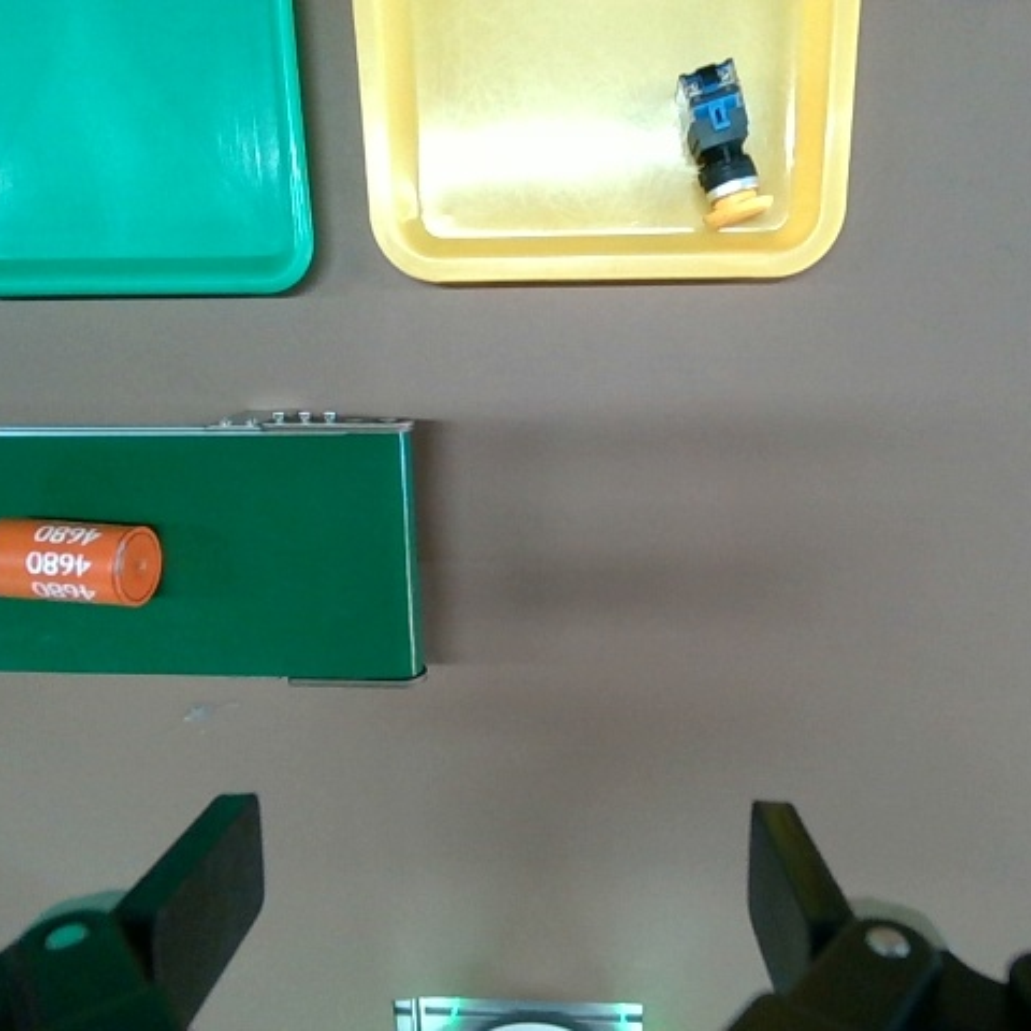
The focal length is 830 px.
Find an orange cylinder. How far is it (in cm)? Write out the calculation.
Pixel: (44, 559)
Edges: (66, 600), (72, 523)
Span in the image = √((72 - 66)² + (600 - 523)²) = 77 px
Actual span ≈ 4.3 cm
Depth = focal length · actual span / span in the image = 830 · 4.3 / 77 = 46.4 cm
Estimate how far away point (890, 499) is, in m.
0.53
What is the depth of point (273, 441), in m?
0.46
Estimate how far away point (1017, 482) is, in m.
0.52
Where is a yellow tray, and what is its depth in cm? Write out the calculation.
Pixel: (527, 160)
Edges: (366, 140), (849, 140)
Span in the image = 849 - 366 = 483 px
Actual span ≈ 26.4 cm
Depth = focal length · actual span / span in the image = 830 · 26.4 / 483 = 45.4 cm
